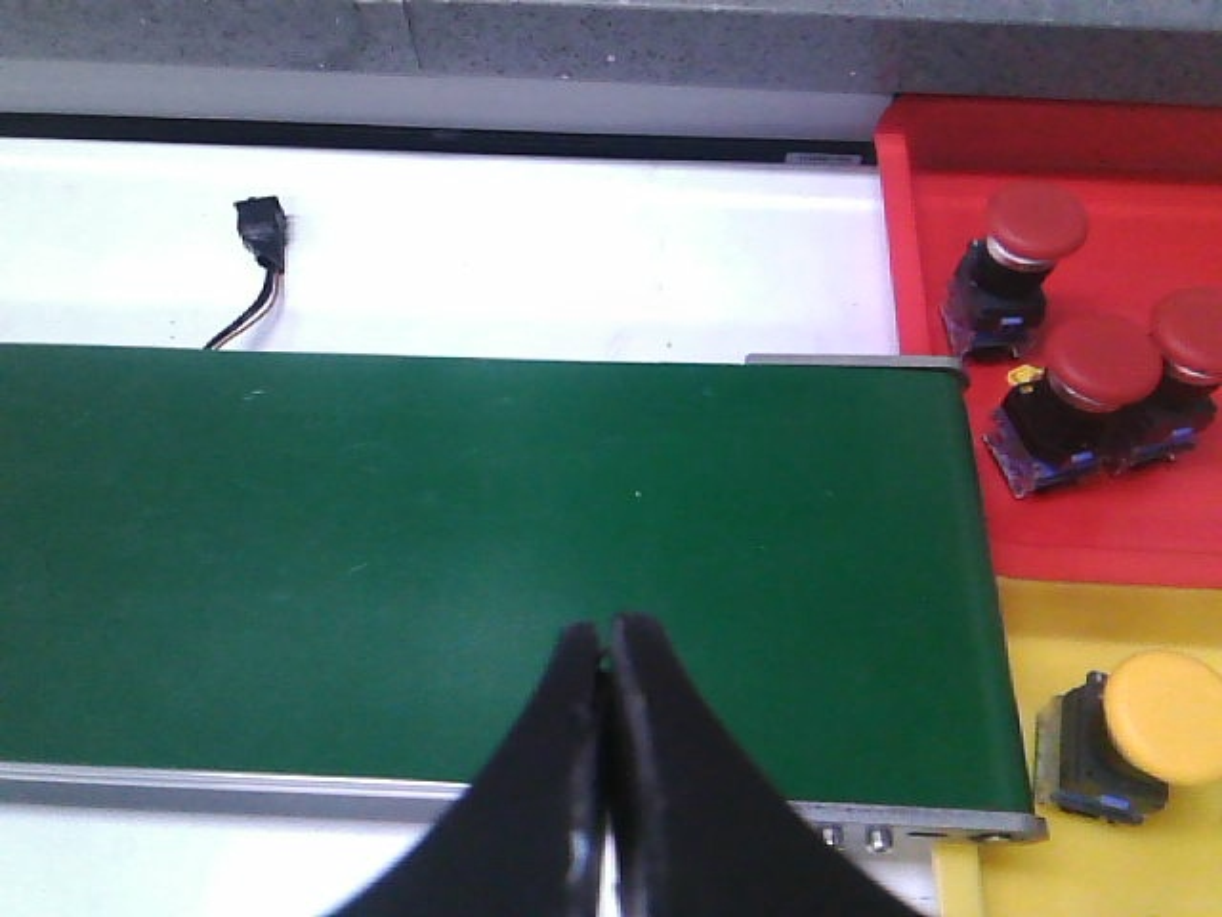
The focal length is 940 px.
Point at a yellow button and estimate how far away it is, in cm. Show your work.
Pixel: (1159, 696)
Edges: (1162, 650), (1162, 778)
Size in pixels = 778 − 650 = 128 px
Actual size ≈ 3.6 cm
Distance = focal length × actual size / size in pixels = 940 × 3.6 / 128 = 26.4 cm
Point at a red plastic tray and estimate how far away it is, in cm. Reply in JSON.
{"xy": [1142, 163], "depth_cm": 45.4}
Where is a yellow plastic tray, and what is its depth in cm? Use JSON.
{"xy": [1066, 629], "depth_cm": 34.8}
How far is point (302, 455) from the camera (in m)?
0.322
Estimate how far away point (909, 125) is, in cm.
44.6
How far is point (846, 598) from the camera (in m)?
0.293
